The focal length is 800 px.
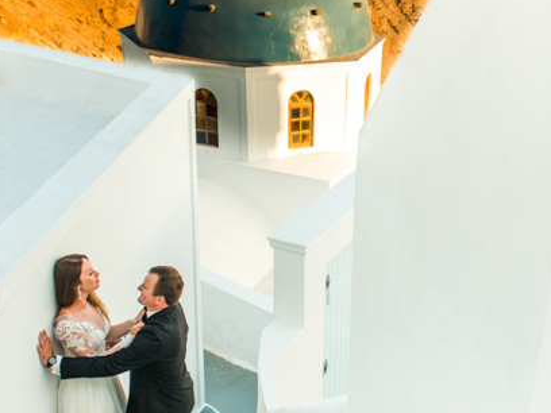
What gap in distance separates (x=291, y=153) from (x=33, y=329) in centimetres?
1062

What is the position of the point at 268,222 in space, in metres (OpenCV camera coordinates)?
(-0.11, 0.27, 14.34)

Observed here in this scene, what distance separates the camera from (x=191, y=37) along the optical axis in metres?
14.3

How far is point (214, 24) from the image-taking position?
554 inches

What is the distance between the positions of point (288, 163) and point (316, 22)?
258 centimetres

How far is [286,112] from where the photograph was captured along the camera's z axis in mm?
14229

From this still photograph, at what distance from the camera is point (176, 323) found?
4482 mm

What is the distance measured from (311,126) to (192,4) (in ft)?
9.90

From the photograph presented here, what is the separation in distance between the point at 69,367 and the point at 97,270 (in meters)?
0.85

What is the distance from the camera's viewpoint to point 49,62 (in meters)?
7.06

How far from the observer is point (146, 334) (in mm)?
4366

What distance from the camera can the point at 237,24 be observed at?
1391 centimetres

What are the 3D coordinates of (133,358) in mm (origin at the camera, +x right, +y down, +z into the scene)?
(-735, 792, 4318)

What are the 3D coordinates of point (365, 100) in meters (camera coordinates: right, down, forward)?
(1.70, -2.00, 14.85)

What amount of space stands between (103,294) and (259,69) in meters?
9.14

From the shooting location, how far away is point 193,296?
7.23 meters

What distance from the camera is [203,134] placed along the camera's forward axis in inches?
578
